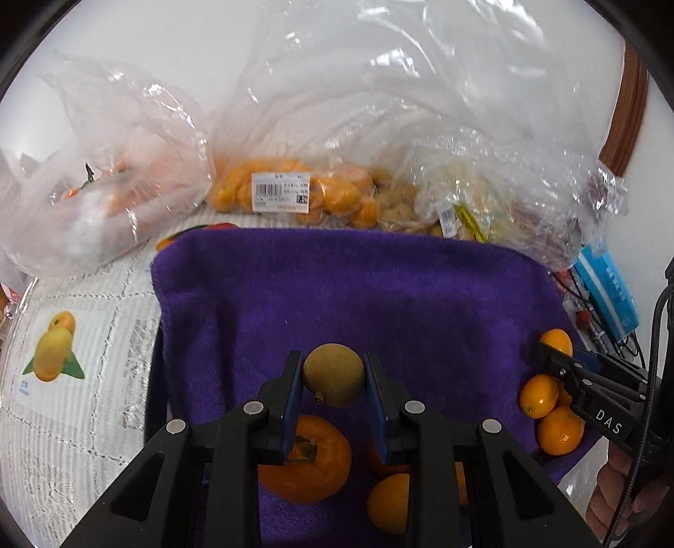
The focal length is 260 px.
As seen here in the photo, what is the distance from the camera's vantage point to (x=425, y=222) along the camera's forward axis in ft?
0.728

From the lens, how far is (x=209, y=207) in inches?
9.11

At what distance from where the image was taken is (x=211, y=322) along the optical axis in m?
0.135

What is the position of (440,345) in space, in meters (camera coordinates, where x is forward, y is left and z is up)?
(0.171, -0.077, -0.038)

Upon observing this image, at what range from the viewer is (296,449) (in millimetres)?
85

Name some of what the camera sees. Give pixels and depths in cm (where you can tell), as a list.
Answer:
- purple towel (358,295): 18.7 cm
- white lacy tablecloth (76,422)
- white wall (169,42)
- small brown-green fruit (334,374): 10.1 cm

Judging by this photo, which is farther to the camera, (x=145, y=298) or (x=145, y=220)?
(x=145, y=298)

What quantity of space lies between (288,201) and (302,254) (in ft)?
0.236

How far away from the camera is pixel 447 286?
21.0 cm

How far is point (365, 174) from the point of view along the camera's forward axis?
229mm

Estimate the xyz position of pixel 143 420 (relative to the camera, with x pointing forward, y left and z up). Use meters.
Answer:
(0.107, 0.110, -0.074)

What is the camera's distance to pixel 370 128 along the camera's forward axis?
172mm

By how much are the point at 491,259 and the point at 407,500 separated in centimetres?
21.8

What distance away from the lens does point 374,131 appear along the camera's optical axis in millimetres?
178

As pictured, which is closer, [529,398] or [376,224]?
[529,398]

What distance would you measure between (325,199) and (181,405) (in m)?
0.191

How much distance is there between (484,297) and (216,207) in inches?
10.62

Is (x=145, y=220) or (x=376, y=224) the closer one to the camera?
(x=145, y=220)
